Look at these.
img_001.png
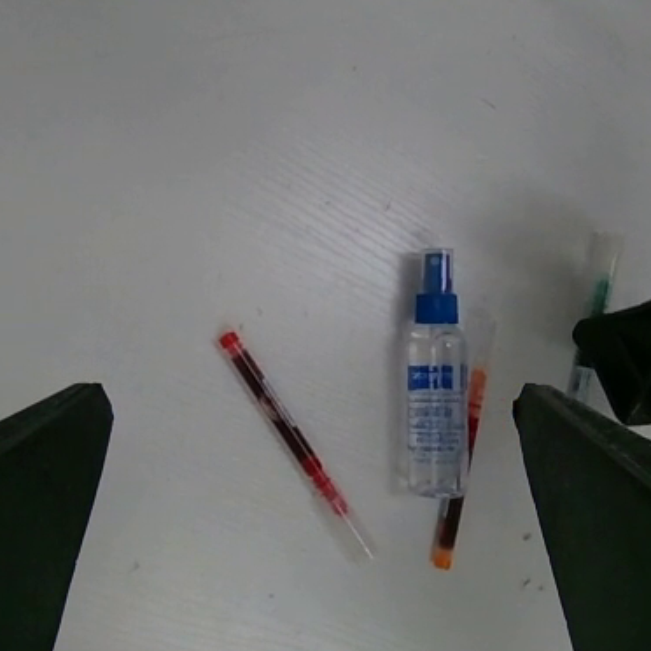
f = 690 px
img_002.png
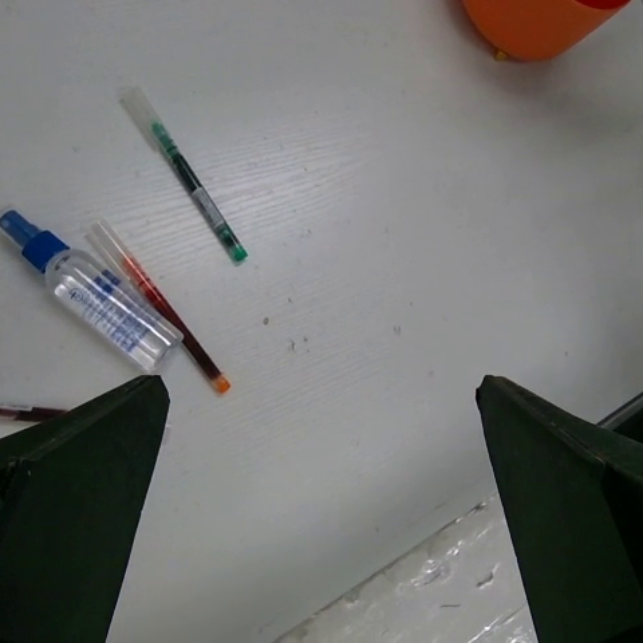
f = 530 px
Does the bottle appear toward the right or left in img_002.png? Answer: Left
